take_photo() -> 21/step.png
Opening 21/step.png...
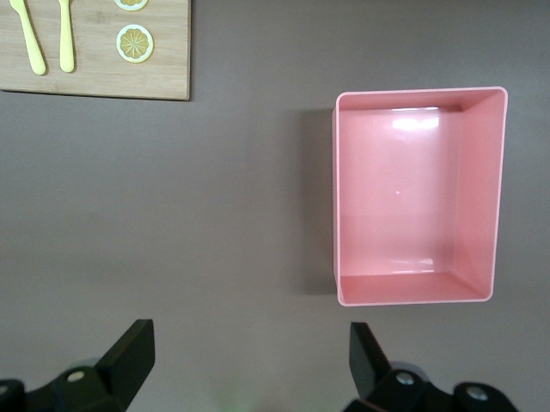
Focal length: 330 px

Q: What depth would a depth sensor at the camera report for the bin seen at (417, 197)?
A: Roughly 58.7 centimeters.
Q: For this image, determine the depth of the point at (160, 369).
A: It's 65.1 centimeters away.
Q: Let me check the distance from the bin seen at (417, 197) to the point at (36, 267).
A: Estimated: 71.3 centimeters.
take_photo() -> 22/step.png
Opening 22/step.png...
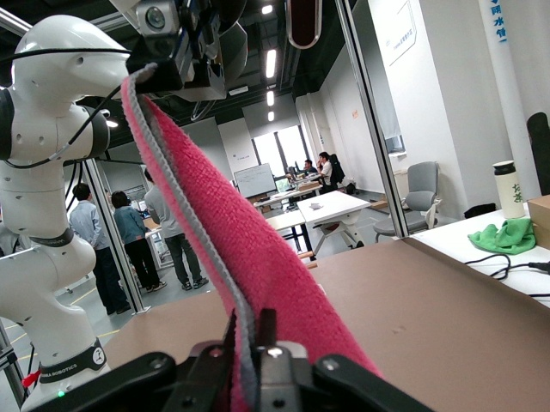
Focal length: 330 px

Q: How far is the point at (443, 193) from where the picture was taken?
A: Roughly 284.7 centimeters from the viewpoint.
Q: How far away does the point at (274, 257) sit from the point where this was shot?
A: 15.9 centimeters.
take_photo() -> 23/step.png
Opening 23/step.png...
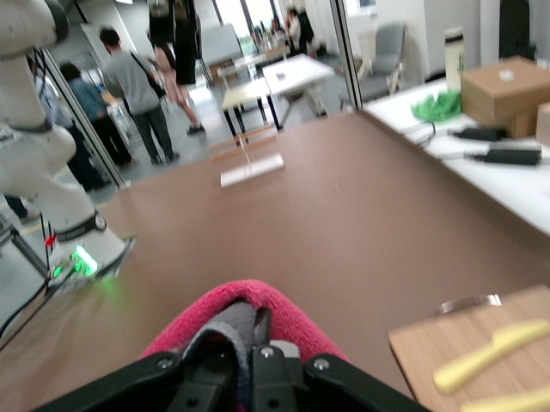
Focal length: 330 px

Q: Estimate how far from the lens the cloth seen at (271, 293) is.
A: 15.8 centimeters from the camera.
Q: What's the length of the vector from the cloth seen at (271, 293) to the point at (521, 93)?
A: Just about 99.8 centimeters.
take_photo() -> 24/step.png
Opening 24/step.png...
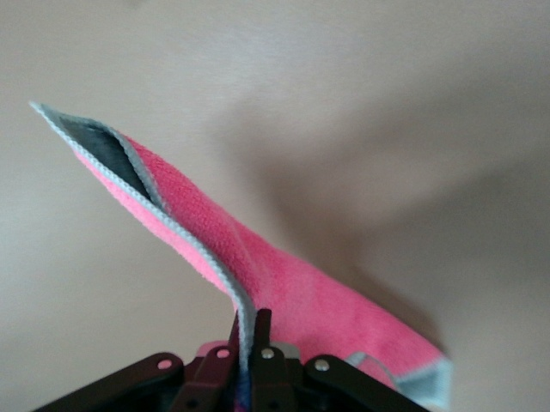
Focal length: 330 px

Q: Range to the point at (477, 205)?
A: 20.9 centimeters or so.
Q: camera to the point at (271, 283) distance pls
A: Estimated at 17.6 centimeters.
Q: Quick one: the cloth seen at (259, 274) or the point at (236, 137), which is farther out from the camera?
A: The more distant is the point at (236, 137).
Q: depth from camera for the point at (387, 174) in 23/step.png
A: Maybe 91.4 centimeters.
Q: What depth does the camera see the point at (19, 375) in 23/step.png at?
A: 67.2 centimeters from the camera.
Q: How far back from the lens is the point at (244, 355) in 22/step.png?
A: About 12.8 centimeters from the camera.
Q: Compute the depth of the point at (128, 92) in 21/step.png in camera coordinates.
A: 55.7 centimeters or so.
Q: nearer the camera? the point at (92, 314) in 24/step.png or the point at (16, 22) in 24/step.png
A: The point at (16, 22) in 24/step.png is the nearer one.
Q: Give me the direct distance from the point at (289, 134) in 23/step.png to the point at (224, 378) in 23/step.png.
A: About 143.4 centimeters, straight-line.
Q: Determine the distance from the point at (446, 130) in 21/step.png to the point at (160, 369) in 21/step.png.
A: The distance is about 69.5 centimeters.
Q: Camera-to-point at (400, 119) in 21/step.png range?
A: Maybe 56.4 centimeters.
